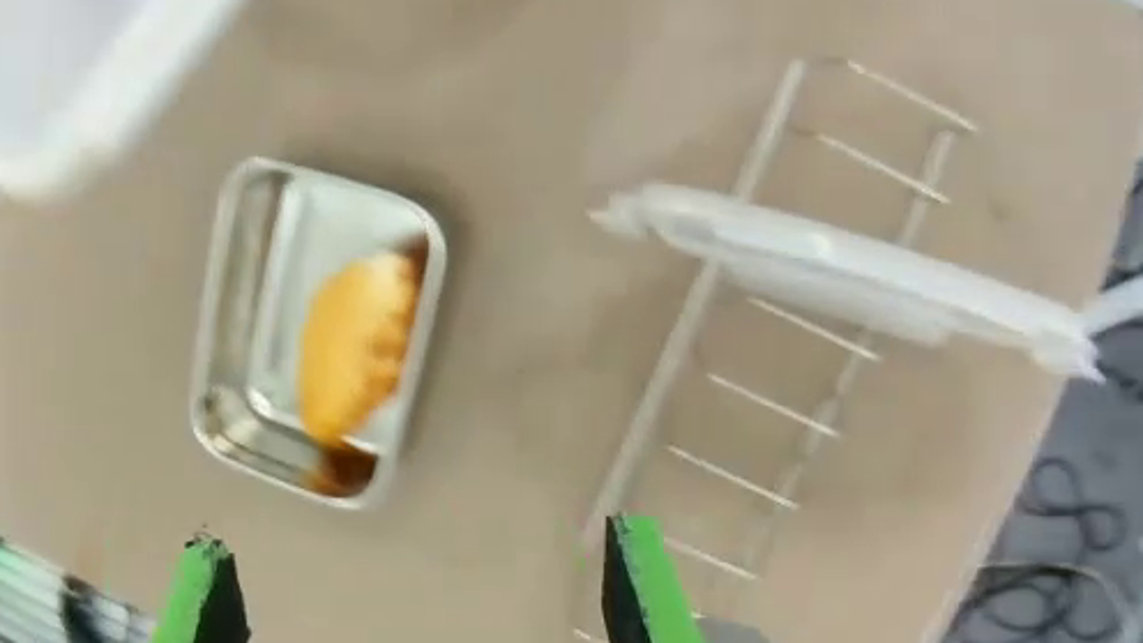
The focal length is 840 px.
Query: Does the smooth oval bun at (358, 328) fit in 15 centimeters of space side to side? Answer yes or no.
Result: yes
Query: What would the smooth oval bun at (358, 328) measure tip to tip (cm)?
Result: 11.3 centimeters
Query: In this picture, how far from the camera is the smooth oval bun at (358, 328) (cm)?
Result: 45.3 centimeters
